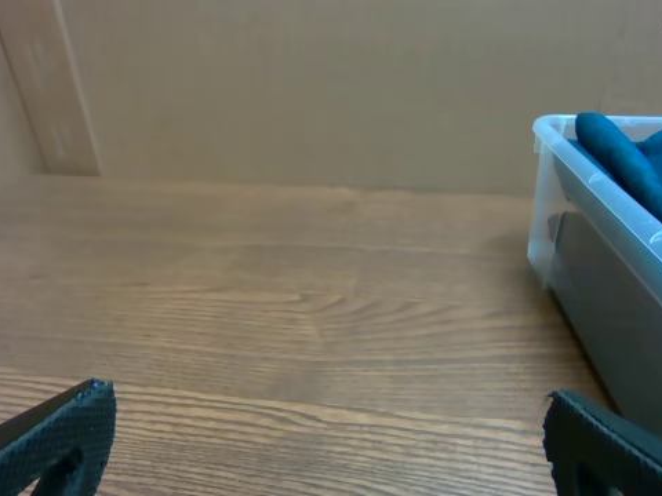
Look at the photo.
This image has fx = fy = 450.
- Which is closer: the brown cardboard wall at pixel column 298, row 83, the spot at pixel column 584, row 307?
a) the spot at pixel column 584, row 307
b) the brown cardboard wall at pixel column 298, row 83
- a) the spot at pixel column 584, row 307
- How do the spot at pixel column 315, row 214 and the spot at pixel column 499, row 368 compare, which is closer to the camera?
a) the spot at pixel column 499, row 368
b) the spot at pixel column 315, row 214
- a) the spot at pixel column 499, row 368
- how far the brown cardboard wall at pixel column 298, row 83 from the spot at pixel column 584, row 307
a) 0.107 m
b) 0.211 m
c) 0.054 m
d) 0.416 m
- d) 0.416 m
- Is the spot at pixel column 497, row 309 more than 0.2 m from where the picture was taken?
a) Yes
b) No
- a) Yes
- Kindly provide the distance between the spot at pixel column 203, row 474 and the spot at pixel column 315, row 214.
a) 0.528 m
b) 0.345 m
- b) 0.345 m
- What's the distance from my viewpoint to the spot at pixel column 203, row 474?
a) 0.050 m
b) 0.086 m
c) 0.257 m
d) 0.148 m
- c) 0.257 m
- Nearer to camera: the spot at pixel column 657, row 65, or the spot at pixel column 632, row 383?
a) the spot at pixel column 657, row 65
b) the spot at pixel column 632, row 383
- b) the spot at pixel column 632, row 383
